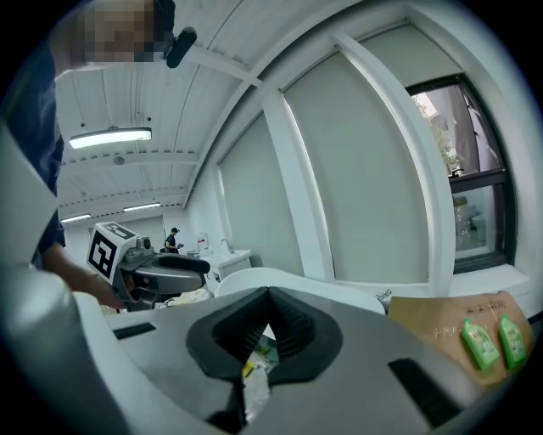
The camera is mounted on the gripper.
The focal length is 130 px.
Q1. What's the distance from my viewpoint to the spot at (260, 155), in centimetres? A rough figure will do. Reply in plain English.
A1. 143 cm from the camera.

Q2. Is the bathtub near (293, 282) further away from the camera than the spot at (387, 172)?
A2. Yes.

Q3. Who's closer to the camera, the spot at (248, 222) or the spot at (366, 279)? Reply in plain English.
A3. Looks like the spot at (366, 279).

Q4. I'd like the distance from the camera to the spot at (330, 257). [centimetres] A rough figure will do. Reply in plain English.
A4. That's 105 cm.

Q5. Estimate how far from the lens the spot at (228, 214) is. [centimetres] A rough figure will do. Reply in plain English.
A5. It's roughly 218 cm from the lens.

